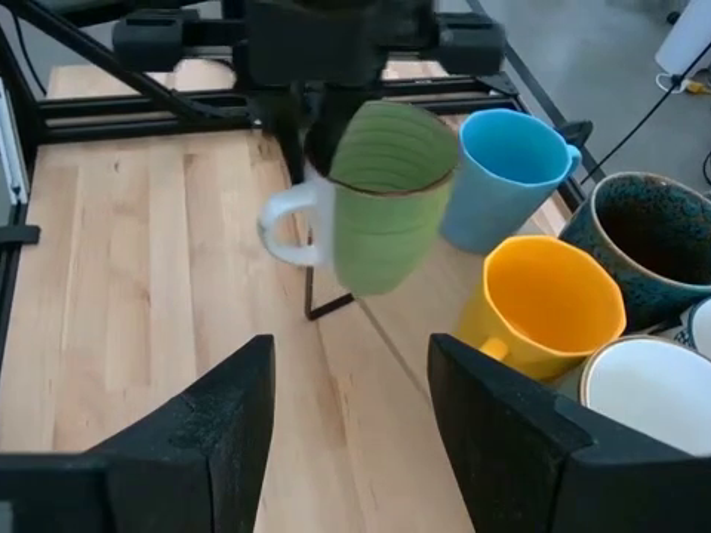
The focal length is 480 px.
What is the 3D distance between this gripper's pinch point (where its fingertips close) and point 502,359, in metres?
0.212

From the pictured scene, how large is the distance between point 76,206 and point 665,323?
24.77 inches

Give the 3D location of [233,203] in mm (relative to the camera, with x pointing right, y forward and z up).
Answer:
(-164, 630, 84)

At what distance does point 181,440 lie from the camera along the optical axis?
5.8cm

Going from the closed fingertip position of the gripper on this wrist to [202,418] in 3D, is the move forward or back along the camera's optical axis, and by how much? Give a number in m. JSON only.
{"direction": "back", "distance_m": 0.045}

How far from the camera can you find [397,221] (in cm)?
26.8

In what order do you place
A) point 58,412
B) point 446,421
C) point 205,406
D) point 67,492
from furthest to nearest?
point 58,412
point 446,421
point 205,406
point 67,492

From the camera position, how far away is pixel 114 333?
1.641 feet

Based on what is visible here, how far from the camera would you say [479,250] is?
445 millimetres

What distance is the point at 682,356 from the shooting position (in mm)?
272

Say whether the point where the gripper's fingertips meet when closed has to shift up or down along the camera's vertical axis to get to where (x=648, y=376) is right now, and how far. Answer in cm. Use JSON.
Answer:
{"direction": "down", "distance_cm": 3.9}

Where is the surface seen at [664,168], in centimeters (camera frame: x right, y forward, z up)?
(132.0, 218.5, 42.3)

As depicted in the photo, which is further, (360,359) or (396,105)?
(360,359)

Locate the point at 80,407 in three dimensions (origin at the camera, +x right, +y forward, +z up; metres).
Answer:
(-0.272, 0.449, -0.140)

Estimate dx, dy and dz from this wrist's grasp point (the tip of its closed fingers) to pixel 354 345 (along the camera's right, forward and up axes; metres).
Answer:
(-0.003, 0.427, -0.069)

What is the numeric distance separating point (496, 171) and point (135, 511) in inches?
17.10

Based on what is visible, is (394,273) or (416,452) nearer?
(394,273)

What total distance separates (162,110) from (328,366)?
46.3 centimetres

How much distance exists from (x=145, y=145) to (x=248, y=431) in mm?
689

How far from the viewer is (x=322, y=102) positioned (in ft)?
0.821

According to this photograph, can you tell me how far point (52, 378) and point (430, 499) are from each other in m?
0.393

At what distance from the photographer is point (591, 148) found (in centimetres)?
221.6

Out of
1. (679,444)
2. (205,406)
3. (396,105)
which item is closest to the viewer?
(205,406)

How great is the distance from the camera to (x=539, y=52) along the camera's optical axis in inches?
104.15

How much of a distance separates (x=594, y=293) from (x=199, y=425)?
1.035ft

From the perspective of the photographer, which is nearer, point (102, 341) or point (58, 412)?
point (58, 412)

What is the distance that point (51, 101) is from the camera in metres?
0.664
